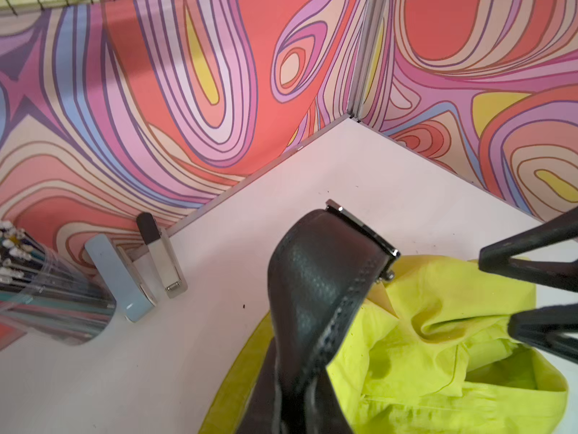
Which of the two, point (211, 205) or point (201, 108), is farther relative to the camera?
point (211, 205)

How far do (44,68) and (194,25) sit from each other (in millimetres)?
201

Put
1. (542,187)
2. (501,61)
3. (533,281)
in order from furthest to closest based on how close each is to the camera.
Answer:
(542,187)
(501,61)
(533,281)

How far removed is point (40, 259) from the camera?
0.931 ft

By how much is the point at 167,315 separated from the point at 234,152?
335 mm

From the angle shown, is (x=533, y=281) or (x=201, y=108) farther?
(x=201, y=108)

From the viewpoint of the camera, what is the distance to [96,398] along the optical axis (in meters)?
0.338

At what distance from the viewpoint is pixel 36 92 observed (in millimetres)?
287

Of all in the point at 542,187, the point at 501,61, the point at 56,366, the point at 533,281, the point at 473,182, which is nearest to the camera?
the point at 533,281

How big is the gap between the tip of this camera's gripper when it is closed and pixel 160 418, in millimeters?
351

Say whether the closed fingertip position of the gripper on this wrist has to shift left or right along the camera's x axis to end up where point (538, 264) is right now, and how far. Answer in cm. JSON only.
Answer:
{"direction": "right", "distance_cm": 15.5}

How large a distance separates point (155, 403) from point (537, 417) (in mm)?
456

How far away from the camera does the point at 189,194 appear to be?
518 mm

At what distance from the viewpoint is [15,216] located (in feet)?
1.081

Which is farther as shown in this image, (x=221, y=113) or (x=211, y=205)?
(x=211, y=205)

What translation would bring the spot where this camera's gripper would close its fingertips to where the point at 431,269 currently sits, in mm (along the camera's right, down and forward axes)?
(182, 14, 216)

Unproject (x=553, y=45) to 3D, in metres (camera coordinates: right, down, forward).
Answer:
(0.467, -0.283, 0.420)

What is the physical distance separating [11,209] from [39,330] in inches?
6.04

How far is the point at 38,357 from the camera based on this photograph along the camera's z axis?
0.367 metres

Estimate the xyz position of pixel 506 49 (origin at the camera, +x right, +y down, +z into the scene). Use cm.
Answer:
(42.4, -30.7, 46.5)

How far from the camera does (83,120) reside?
0.333 metres

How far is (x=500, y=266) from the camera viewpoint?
151mm

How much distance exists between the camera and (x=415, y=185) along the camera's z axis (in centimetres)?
58.5

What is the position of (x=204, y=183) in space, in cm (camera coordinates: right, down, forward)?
(-18.6, -7.0, 53.3)

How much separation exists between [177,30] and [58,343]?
48.2 cm

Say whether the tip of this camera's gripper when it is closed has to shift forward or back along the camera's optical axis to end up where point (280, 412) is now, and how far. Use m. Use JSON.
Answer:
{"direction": "back", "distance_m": 0.033}

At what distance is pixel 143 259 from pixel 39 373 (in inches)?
7.61
